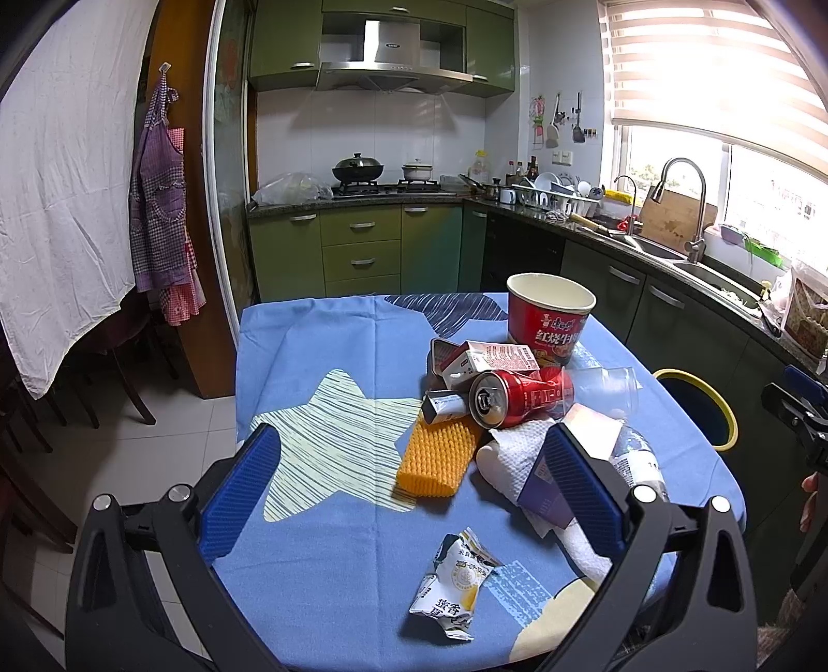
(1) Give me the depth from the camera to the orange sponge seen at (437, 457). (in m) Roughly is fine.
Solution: 0.27 metres
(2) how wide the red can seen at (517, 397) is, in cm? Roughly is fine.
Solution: 5 centimetres
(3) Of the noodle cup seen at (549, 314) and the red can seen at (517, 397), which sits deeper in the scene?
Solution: the noodle cup
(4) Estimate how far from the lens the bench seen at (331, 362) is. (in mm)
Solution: 445 millimetres
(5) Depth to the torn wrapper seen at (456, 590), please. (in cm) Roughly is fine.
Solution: 16 centimetres
